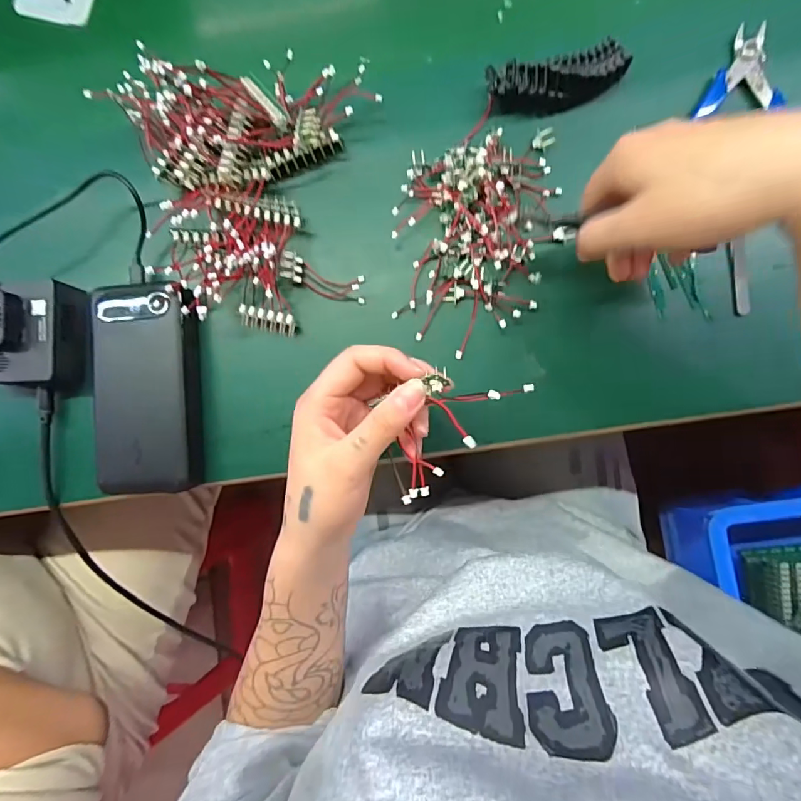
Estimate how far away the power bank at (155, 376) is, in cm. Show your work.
Opposite edges: (143, 284), (151, 493)
Physical size ~ 15.7 cm
Size in the image = sqrt((151 - 143)**2 + (493 - 284)**2) = 209 px
Focal length ~ 460 px
Depth = focal length * physical size / size in the image = 460 * 15.7 / 209 = 34.6 cm
